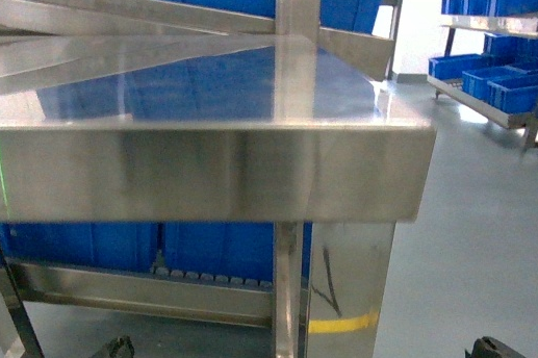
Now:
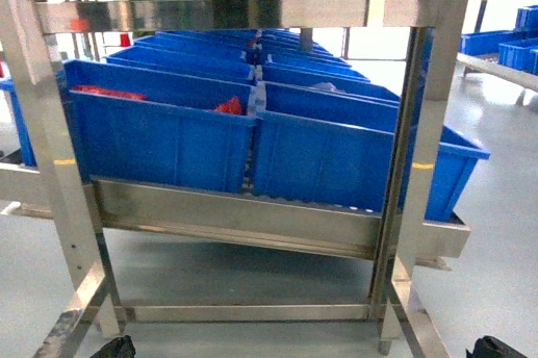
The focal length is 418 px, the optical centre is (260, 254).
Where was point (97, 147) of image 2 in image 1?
[19, 233]
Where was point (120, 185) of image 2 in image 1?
[37, 267]
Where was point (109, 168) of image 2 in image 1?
[32, 249]
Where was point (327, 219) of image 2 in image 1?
[227, 294]
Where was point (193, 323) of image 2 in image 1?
out of view
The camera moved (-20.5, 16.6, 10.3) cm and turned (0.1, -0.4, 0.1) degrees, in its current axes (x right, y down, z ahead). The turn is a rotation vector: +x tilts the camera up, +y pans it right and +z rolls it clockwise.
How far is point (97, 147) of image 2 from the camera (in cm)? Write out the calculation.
Match in image 1: (19, 233)
Lens distortion: small
Corrected for the turn = (19, 233) rotated by (-0.1, 0.4, -0.1) degrees = (23, 234)
Parallax in y = 234 - 147 = 87 px
Pixels from centre = 234 - 254 = -20 px
Depth = (focal length * move down - pixels from centre * move ahead) / parallax = (418 * 16.6 - (-20) * 10.3) / 87 = (6938.8 - (-206)) / 87 = 7144.8 / 87 = 82.1 cm
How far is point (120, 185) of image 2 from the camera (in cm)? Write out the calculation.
Match in image 1: (37, 267)
Lens distortion: small
Corrected for the turn = (37, 267) rotated by (-0.1, 0.4, -0.1) degrees = (41, 268)
Parallax in y = 268 - 185 = 83 px
Pixels from centre = 268 - 254 = 14 px
Depth = (focal length * move down - pixels from centre * move ahead) / parallax = (418 * 16.6 - 14 * 10.3) / 83 = (6938.8 - 144.2) / 83 = 6794.6 / 83 = 81.9 cm
